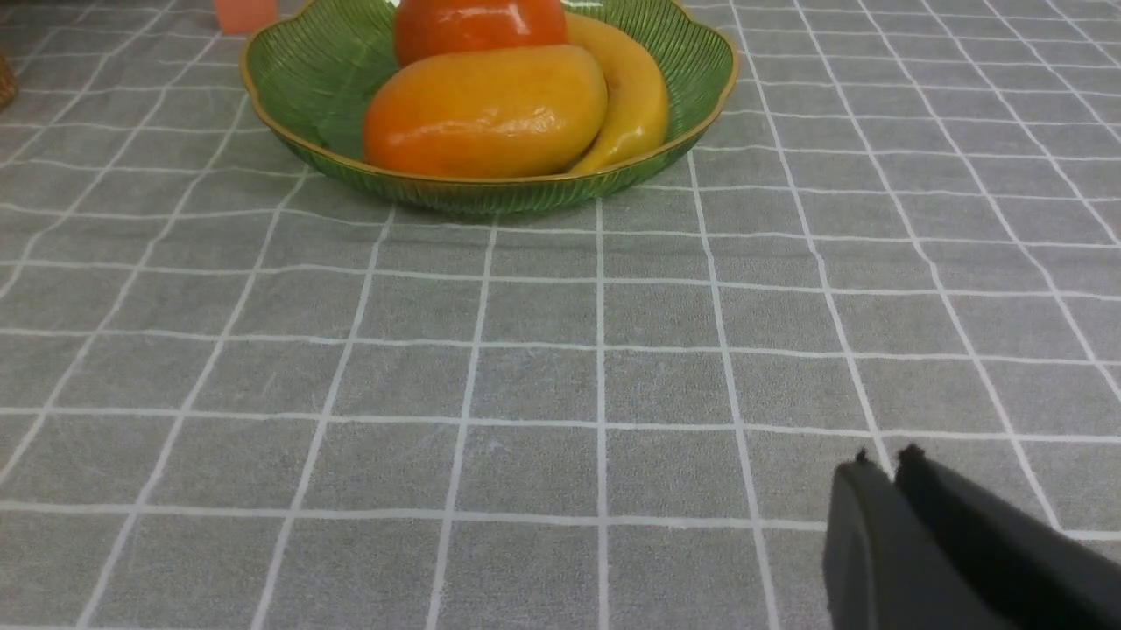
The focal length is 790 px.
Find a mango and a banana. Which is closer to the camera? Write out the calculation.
Mango: at (484, 115), depth ≈ 33.0 cm
Banana: at (636, 123), depth ≈ 37.0 cm
Comparison: 33.0 < 37.0
Closer to the camera: mango
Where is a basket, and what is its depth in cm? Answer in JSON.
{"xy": [10, 88], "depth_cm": 43.9}
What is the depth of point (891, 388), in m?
0.300
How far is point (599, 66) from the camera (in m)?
0.375
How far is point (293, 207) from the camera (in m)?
0.372
